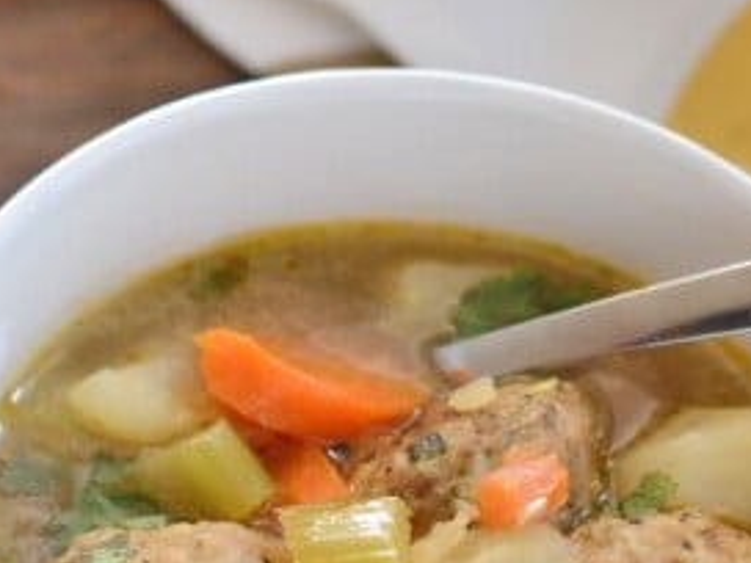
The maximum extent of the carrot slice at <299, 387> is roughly three centimetres.
